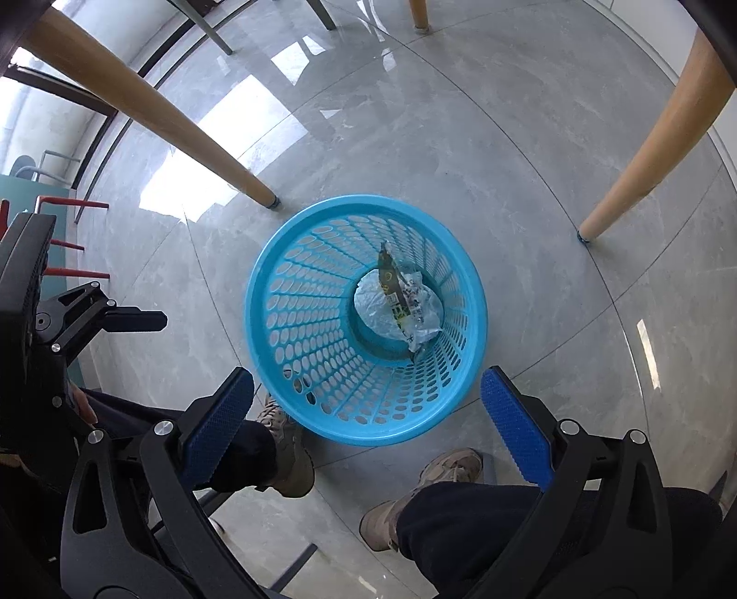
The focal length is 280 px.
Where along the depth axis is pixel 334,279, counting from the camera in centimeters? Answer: 46.0 centimeters.
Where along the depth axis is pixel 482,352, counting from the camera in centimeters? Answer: 23.1 centimeters.
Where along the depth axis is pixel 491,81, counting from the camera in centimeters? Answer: 45.3 centimeters.
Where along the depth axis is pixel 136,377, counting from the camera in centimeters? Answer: 76.6 centimeters.
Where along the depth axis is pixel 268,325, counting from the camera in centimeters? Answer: 33.2 centimeters.
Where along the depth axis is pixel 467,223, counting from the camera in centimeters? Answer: 47.0 centimeters.
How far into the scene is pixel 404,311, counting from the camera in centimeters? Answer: 43.8 centimeters.
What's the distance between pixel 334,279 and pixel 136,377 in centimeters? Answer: 92.3 centimeters.
